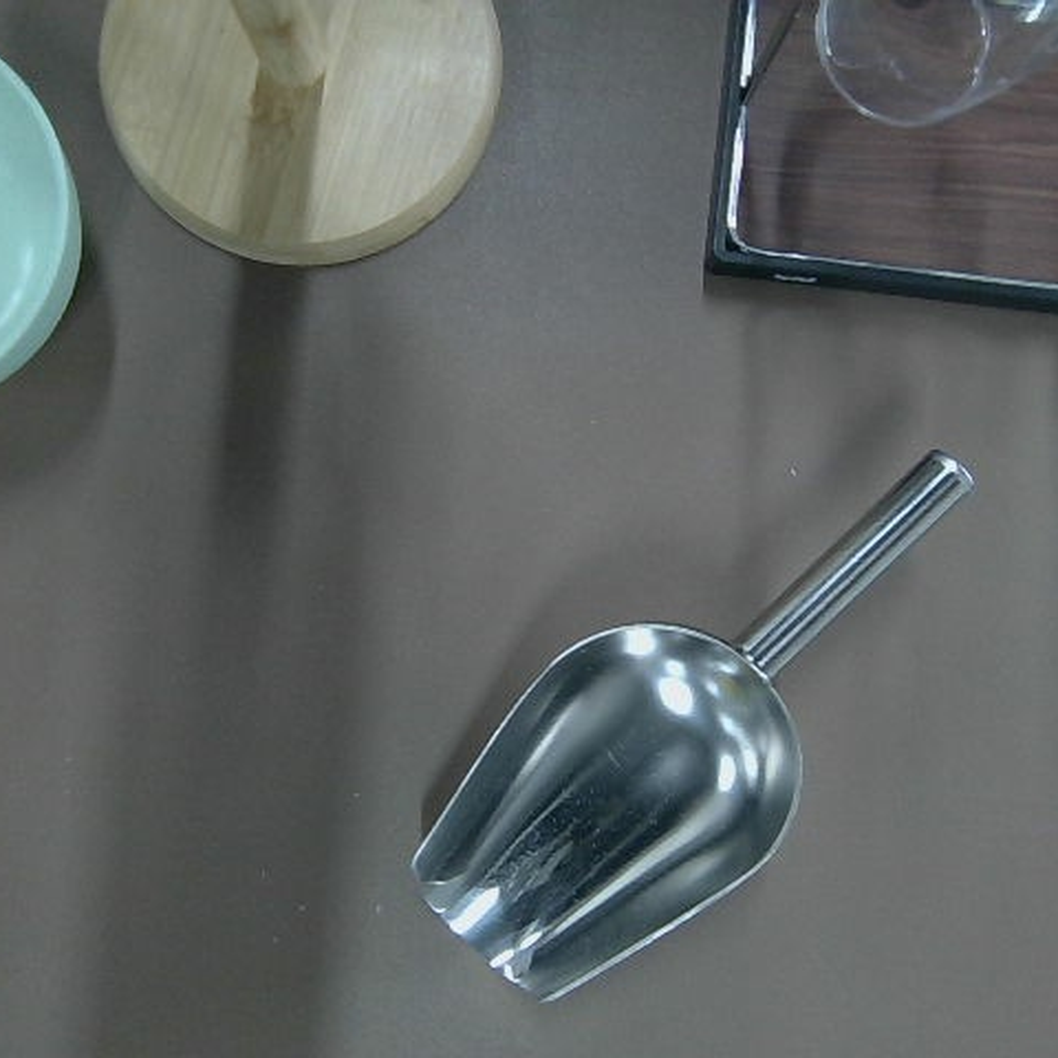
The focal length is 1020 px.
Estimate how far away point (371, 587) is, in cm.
38.0
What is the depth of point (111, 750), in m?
0.374
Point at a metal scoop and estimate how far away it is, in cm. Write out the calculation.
Position in the image: (629, 805)
Edges: (655, 624), (788, 824)
Size in the image = sqrt((788 - 655)^2 + (824 - 624)^2) = 240 px
Actual size: about 8.1 cm
Distance from the camera = focal length * actual size / size in the image = 1020 * 8.1 / 240 = 34.4 cm
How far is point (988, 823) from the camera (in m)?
0.384
